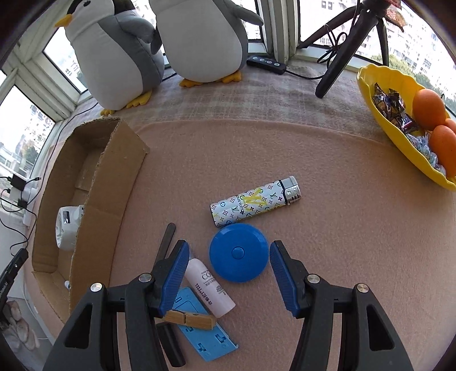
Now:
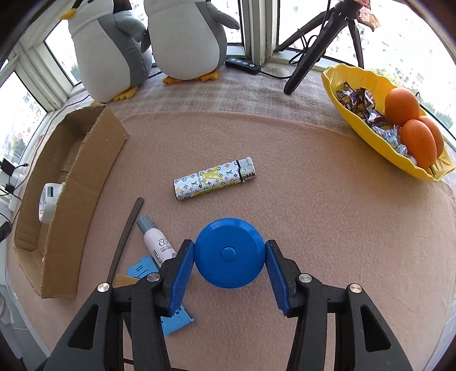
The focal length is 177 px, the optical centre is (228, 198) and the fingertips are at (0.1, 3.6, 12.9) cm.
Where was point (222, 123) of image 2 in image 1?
[256, 133]
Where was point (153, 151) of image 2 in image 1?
[180, 168]
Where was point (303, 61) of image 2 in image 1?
[336, 62]
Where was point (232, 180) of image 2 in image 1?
[277, 204]
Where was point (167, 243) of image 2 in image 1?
[210, 275]
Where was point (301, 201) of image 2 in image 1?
[345, 222]
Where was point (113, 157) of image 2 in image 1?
[133, 174]
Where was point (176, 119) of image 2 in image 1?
[203, 129]
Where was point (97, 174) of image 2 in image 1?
[118, 195]
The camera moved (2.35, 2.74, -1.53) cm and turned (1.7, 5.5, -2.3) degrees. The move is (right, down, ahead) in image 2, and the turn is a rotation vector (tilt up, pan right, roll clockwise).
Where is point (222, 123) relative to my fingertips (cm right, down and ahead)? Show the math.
Same point in image 1: (256, 133)
Lens distortion: too large to triangulate
Estimated depth ≈ 20.4 cm
Right of the camera ≈ -0.8 cm
Down from the camera ≈ -9.3 cm
Offset = (right, down, depth) − fingertips = (-0.8, -9.3, 20.4) − (0.1, 3.6, 12.9) = (-0.9, -12.9, 7.5) cm
Between the fingers? no
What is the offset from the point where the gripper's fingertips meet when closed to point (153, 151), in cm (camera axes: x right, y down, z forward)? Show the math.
Same point in image 1: (180, 168)
Lens distortion: too large to triangulate
Estimated depth ≈ 20.0 cm
Right of the camera ≈ -9.4 cm
Down from the camera ≈ -5.8 cm
Offset = (right, down, depth) − fingertips = (-9.4, -5.8, 20.0) − (0.1, 3.6, 12.9) = (-9.5, -9.4, 7.1) cm
Between the fingers? no
